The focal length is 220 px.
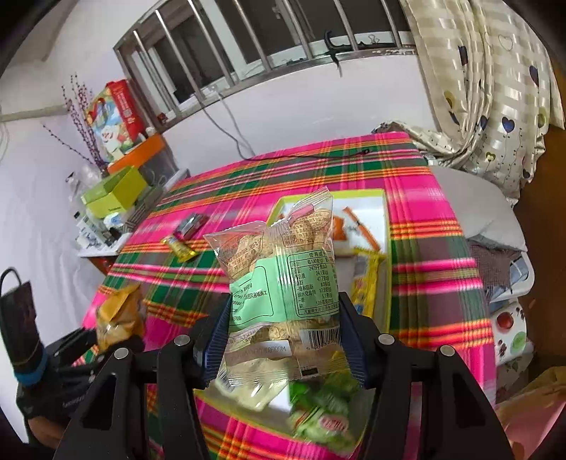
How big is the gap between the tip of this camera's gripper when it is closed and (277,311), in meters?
0.034

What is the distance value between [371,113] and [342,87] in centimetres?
12.1

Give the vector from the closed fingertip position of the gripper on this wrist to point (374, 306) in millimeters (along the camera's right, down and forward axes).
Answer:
(78, 21, 41)

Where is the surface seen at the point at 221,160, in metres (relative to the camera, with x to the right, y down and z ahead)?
(-0.246, -0.327, 0.815)

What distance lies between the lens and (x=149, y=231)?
52.2 cm

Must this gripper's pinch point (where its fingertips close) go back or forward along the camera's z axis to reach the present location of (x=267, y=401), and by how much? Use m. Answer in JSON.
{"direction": "forward", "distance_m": 0.021}

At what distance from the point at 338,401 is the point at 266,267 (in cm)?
10.4

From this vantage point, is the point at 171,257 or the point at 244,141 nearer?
the point at 171,257

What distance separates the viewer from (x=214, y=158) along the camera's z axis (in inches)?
32.20

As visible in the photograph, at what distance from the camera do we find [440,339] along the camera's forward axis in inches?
5.59

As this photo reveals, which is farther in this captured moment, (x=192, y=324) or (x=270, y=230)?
(x=192, y=324)

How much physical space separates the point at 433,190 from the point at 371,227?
5.13 inches

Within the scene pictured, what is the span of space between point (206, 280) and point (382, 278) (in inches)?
9.32

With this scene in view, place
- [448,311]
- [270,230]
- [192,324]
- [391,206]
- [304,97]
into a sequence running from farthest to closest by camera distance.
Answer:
1. [304,97]
2. [391,206]
3. [192,324]
4. [448,311]
5. [270,230]

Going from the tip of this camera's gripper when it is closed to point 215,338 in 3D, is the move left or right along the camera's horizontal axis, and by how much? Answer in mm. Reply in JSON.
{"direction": "left", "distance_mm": 28}

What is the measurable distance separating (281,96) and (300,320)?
0.698 m

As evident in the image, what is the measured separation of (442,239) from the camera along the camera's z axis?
0.687 ft

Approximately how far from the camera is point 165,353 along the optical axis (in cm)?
6.3

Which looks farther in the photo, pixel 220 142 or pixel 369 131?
pixel 220 142

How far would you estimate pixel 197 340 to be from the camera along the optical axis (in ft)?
0.240

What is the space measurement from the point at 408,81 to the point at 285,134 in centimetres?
45.6

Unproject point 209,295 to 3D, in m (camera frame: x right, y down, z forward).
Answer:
(-0.099, 0.075, 0.281)

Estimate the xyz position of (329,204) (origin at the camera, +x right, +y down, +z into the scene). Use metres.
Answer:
(0.026, -0.020, 0.116)

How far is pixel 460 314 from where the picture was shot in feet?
0.480

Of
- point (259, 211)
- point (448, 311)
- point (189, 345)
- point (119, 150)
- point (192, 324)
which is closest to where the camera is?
point (189, 345)

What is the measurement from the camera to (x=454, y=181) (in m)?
0.467

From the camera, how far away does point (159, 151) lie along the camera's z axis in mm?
762
